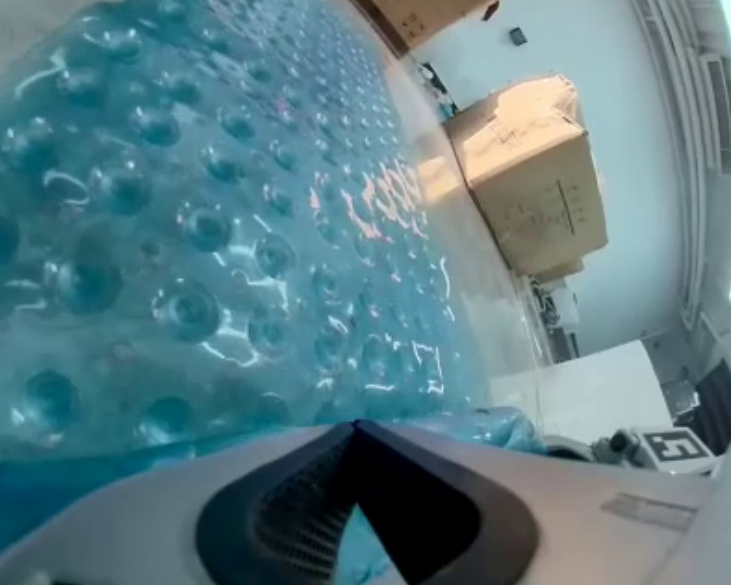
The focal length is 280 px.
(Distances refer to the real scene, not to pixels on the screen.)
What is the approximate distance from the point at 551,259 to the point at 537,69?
2.595 meters

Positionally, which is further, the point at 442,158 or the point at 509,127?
the point at 509,127

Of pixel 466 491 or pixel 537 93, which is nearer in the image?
pixel 466 491

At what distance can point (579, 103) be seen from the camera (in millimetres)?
968

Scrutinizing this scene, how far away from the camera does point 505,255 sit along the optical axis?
45.03 inches

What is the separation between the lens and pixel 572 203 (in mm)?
901

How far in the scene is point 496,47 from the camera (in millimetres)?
2151

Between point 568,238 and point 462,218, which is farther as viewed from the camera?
point 568,238

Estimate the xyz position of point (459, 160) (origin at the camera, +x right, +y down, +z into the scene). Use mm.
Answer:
(388, -540, 1063)

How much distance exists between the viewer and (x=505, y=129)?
97.4 cm

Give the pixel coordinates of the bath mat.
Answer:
(154,229)

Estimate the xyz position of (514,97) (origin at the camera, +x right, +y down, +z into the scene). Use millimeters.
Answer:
(707, -906, 1071)

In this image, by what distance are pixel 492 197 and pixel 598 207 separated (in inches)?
17.17

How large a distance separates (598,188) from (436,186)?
0.771 m

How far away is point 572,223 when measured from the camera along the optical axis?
3.167 ft

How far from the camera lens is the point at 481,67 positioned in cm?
233.9

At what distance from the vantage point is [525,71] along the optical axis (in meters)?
2.243

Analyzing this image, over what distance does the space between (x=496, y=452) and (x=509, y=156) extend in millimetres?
1063
